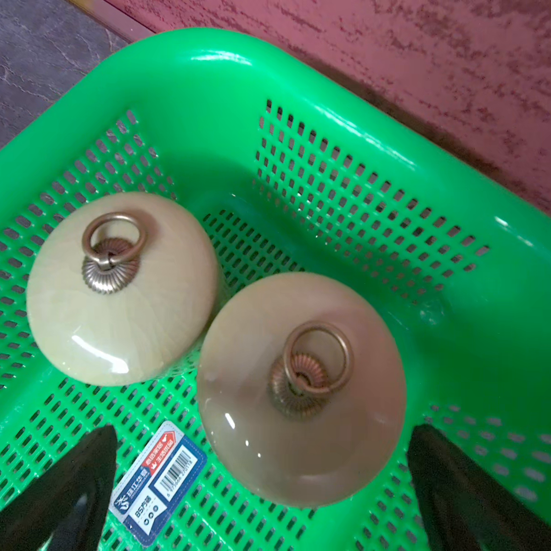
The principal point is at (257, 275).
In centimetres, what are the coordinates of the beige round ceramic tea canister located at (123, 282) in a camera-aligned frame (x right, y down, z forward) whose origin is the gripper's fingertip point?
(-5.4, -4.6, 2.9)
